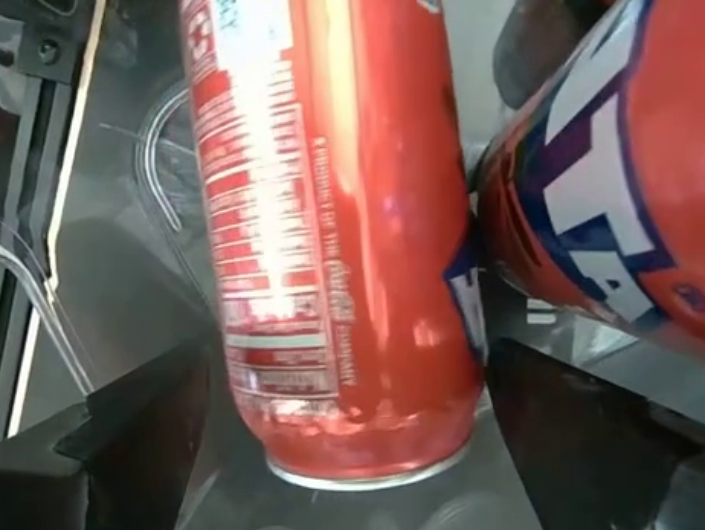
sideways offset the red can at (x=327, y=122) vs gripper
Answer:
left by 6 millimeters
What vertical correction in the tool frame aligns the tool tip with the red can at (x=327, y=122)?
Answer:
up by 51 millimeters
